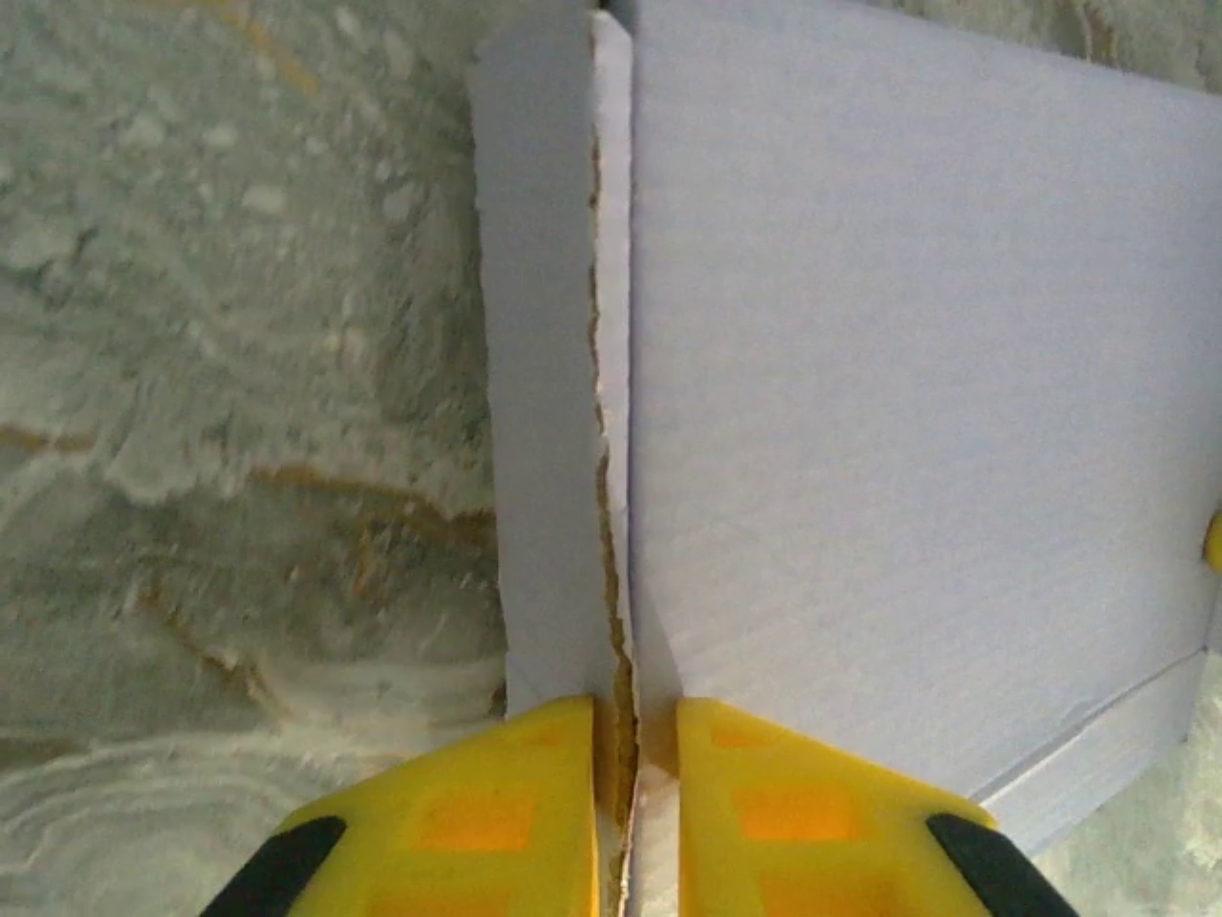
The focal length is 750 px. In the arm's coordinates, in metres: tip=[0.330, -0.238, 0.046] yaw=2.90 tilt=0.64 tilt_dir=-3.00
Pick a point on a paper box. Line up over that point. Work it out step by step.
Paper box: at (881, 348)
Where the gripper would land: (630, 741)
Error right in the picture ≈ 0.041 m
Error up in the picture ≈ 0.046 m
Picture right, in the arm's axes = (cos(yaw), sin(yaw)) = (cos(2.90), sin(2.90)) = (-0.971, 0.239)
Picture up, in the arm's axes = (-sin(yaw), cos(yaw)) = (-0.239, -0.971)
Move = error right · picture right + error up · picture up = 0.041 · (-0.971, 0.239) + 0.046 · (-0.239, -0.971) = (-0.051, -0.035) m
Target = tip + move = (0.330, -0.238) + (-0.051, -0.035) = (0.279, -0.273) m
Distance to move = √((-0.051)² + (-0.035)²) = 0.062 m
Lined up before moving (within 0.02 m)? 0.062 ≥ 0.02, so no
